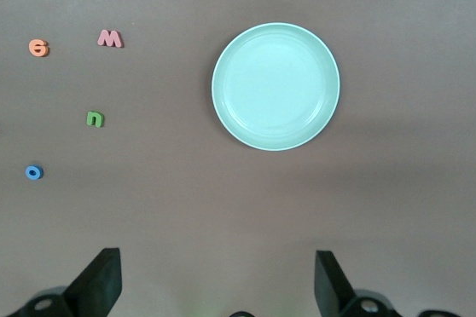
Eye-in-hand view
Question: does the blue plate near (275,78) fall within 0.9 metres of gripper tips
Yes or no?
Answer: yes

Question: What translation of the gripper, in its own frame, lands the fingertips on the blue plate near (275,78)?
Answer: right: 0.067 metres, up: 0.111 metres, forward: 0.377 metres

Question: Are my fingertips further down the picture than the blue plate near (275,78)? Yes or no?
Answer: yes

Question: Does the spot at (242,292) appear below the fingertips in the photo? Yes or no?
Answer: yes

